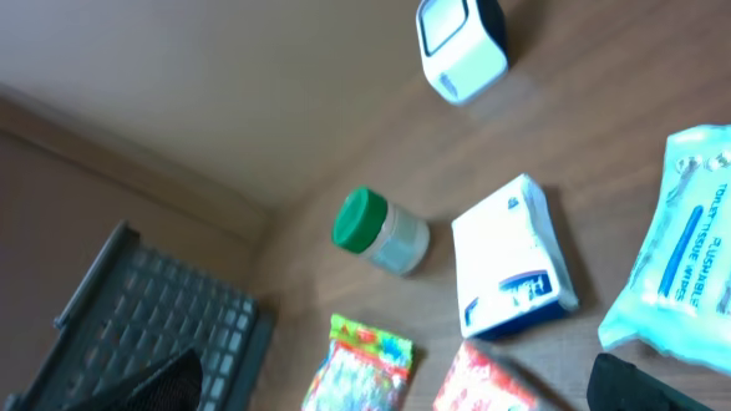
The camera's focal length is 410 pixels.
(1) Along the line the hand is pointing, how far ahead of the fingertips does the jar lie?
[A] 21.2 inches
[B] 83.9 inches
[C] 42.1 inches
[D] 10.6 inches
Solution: D
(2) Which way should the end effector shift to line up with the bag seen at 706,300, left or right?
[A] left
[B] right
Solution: B
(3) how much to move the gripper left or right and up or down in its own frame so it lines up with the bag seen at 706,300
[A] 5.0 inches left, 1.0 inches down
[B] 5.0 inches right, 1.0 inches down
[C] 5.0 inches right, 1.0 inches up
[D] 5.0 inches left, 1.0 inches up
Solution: B
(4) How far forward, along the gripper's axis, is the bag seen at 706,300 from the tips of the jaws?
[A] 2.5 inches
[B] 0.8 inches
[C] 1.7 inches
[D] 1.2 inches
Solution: A
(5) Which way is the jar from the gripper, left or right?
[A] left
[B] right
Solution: A
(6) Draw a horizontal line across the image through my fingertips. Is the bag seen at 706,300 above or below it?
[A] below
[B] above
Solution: B
